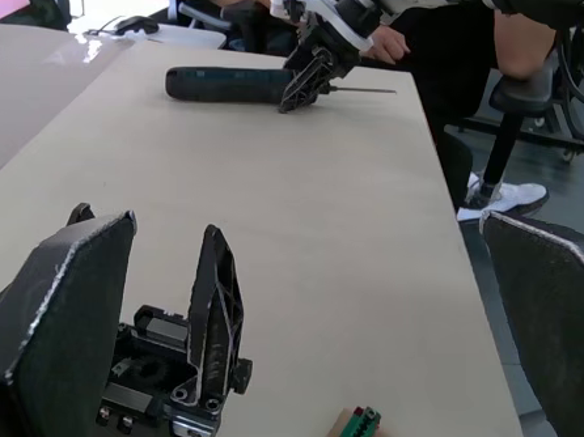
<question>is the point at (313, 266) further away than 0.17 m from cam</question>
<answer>yes</answer>
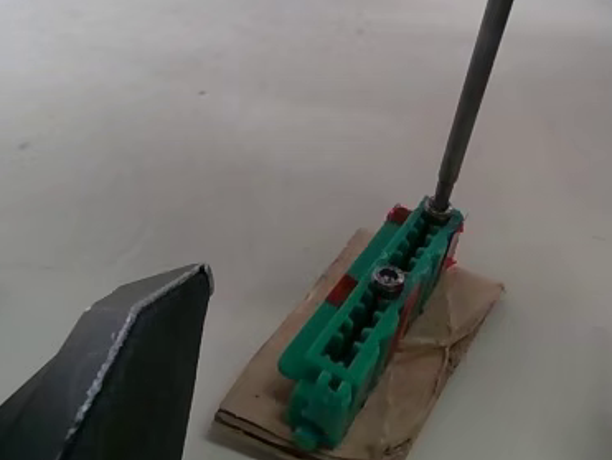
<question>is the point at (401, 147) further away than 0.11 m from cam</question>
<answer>yes</answer>
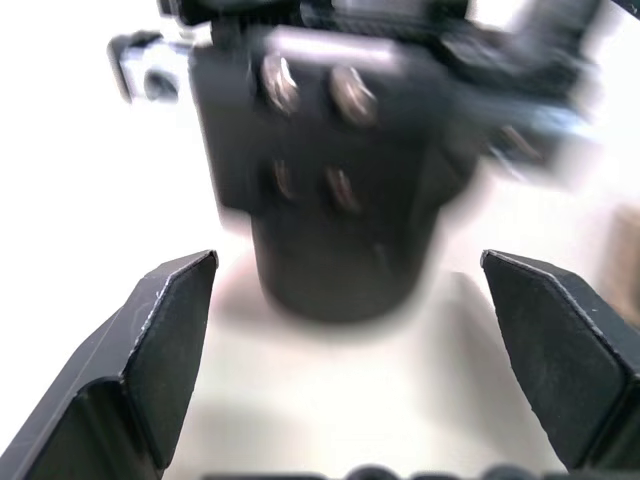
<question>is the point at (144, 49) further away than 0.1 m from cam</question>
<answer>no</answer>
